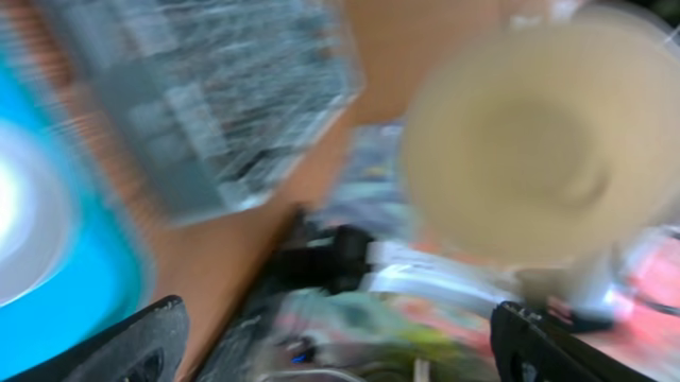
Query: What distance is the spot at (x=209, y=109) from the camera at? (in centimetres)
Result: 45.7 centimetres.
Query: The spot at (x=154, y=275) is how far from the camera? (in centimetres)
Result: It's 35.6 centimetres away.
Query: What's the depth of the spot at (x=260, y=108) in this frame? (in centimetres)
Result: About 54.4 centimetres from the camera.
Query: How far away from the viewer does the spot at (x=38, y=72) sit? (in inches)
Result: The depth is 11.4 inches.
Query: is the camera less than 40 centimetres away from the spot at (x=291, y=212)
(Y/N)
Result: N
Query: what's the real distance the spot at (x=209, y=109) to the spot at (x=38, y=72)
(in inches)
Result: I'd say 7.3 inches.
